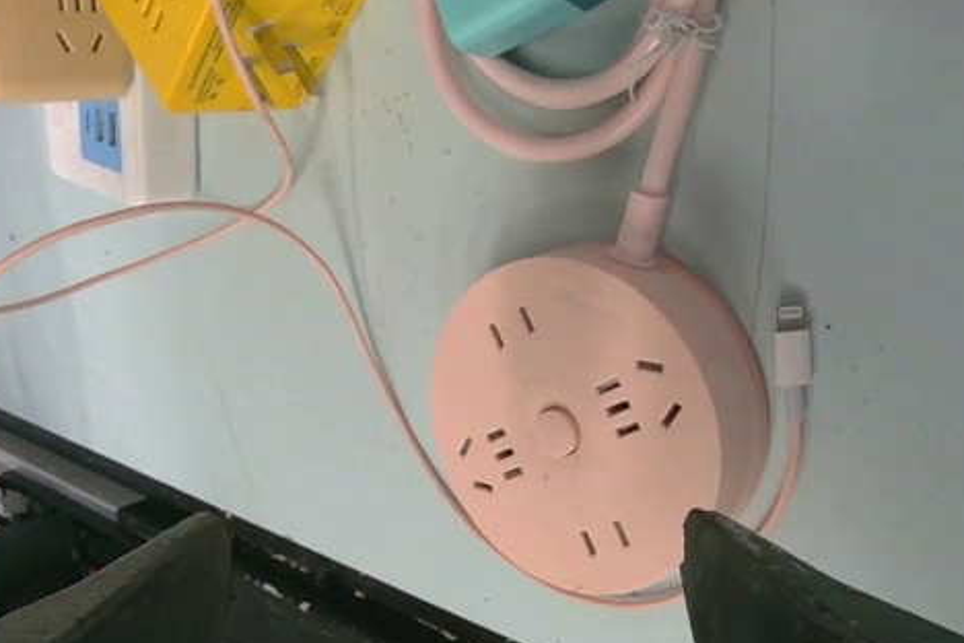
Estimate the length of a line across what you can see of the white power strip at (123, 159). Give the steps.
Physical size ≈ 4.1 cm
Opposite edges: (118, 99), (128, 202)
Size in pixels = √((128 - 118)² + (202 - 99)²) = 103 px
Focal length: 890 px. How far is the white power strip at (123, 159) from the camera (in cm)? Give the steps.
Distance from the camera = focal length · physical size / size in pixels = 890 · 4.1 / 103 = 35.4 cm
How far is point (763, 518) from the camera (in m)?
0.250
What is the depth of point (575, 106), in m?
0.239
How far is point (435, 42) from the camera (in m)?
0.267
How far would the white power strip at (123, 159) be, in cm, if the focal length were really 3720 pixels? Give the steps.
Distance from the camera = focal length · physical size / size in pixels = 3720 · 4.1 / 103 = 148.1 cm
